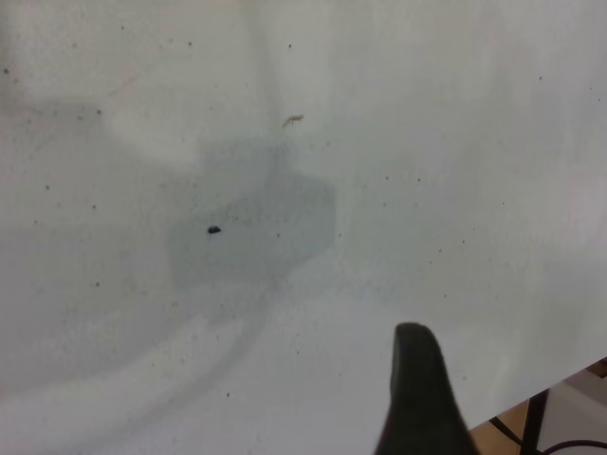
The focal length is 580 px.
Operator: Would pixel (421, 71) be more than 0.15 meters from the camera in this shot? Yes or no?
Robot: yes
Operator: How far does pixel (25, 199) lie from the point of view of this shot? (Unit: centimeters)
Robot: The distance from the camera to pixel (25, 199) is 13.7 centimeters.
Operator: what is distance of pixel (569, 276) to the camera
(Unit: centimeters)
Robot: In camera coordinates, pixel (569, 276) has a depth of 29.7 centimeters.
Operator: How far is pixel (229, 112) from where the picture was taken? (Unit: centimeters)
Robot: The depth of pixel (229, 112) is 15.7 centimeters.
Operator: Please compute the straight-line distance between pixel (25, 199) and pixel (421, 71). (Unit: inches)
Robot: From pixel (25, 199) to pixel (421, 71) it is 4.9 inches.
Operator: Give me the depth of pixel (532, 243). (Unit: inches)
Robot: Pixel (532, 243) lies at roughly 10.4 inches from the camera.
